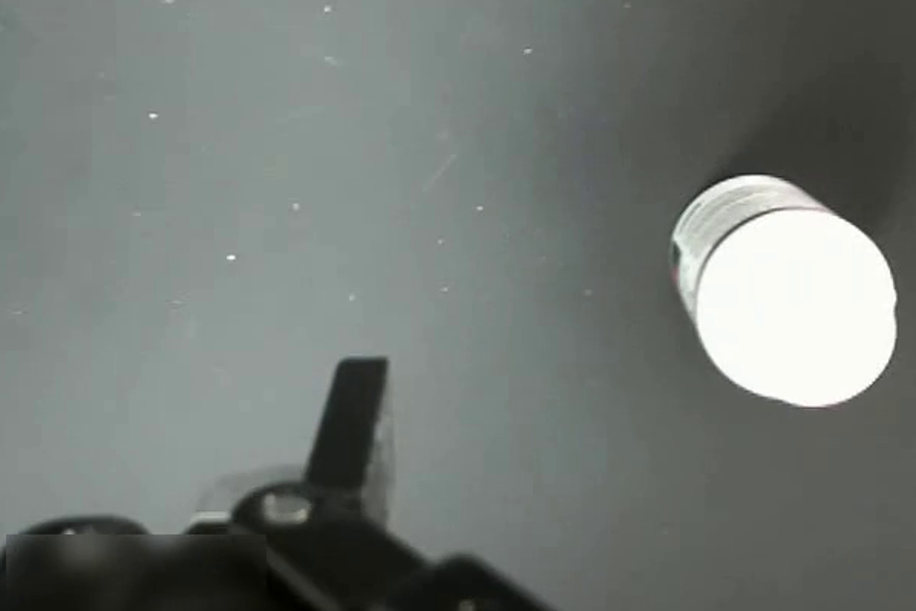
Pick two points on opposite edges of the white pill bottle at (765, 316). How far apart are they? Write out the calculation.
Physical size ≈ 5.6 cm
Edge pixels: (724, 378), (835, 214)
Size in pixels = √((835 − 724)² + (378 − 214)²) = 198 px
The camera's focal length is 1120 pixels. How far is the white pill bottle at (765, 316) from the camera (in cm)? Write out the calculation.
Distance from the camera = focal length × physical size ÷ size in pixels = 1120 × 5.6 ÷ 198 = 31.7 cm
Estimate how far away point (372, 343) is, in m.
0.410
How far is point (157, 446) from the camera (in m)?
0.422
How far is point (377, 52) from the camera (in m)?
0.383
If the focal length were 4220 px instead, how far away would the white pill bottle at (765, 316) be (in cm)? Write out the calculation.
Distance from the camera = focal length × physical size ÷ size in pixels = 4220 × 5.6 ÷ 198 = 119.4 cm
